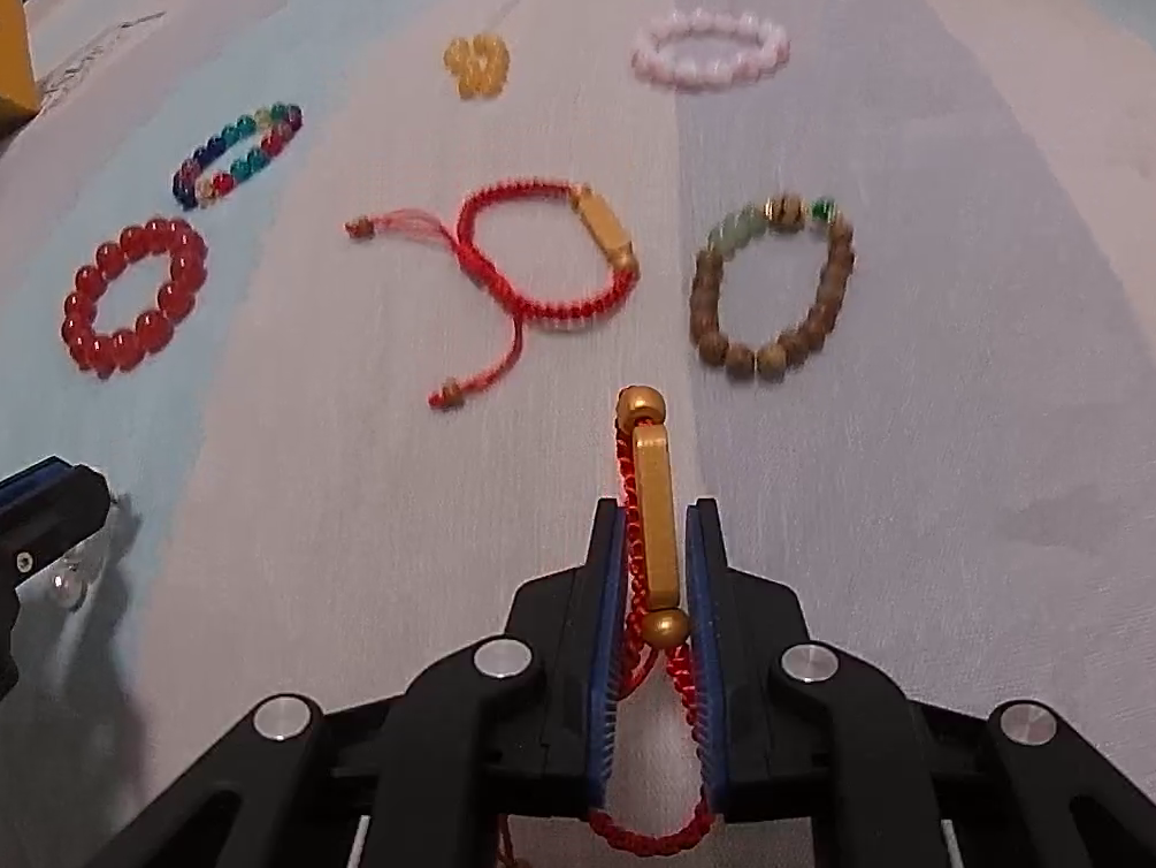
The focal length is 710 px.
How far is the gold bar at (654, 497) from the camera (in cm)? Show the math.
Real size ≈ 2.9 cm
Edge pixels: (648, 422), (665, 608)
Size in the image = √((665 − 648)² + (608 − 422)²) = 187 px
Distance = focal length × real size / size in the image = 710 × 2.9 / 187 = 11.0 cm
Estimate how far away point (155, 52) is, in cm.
39.9
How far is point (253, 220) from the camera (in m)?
0.239
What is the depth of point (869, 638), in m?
0.141
